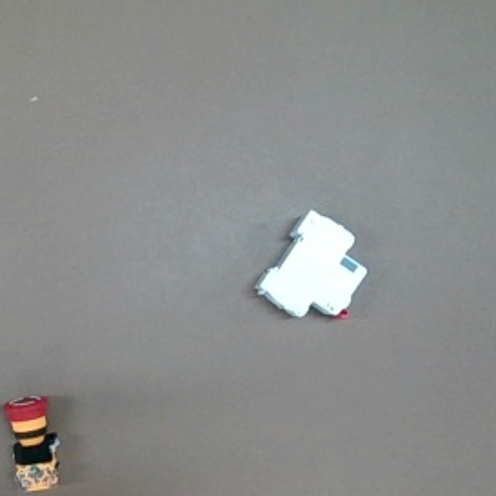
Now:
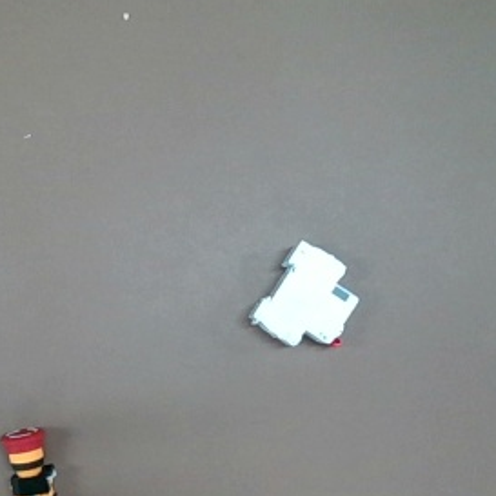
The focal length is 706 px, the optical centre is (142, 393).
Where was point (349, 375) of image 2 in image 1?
[355, 347]
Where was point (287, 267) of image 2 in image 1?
[295, 237]
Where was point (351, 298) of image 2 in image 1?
[359, 269]
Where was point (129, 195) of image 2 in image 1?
[136, 161]
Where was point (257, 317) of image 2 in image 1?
[263, 287]
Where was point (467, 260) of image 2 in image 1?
[477, 233]
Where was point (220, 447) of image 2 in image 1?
[224, 418]
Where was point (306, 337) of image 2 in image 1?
[312, 308]
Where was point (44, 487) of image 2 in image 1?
[47, 456]
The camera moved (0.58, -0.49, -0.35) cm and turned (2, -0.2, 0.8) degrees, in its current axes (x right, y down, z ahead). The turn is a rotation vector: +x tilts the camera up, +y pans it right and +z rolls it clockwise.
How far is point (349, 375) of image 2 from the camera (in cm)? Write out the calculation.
In image 1: (355, 347)
Lens distortion: small
With the camera's turn undone = (355, 347) rotated by (-2, 0.2, -0.8) degrees = (357, 369)
Shift in x = 357 - 349 = 8 px, too small to triangulate
Depth by eye ≈ 60.7 cm
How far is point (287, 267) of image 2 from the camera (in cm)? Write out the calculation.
In image 1: (295, 237)
Lens distortion: small
With the camera's turn undone = (295, 237) rotated by (-2, 0.2, -0.8) degrees = (294, 260)
Shift in x = 294 - 287 = 7 px, too small to triangulate
Depth by eye ≈ 57.2 cm
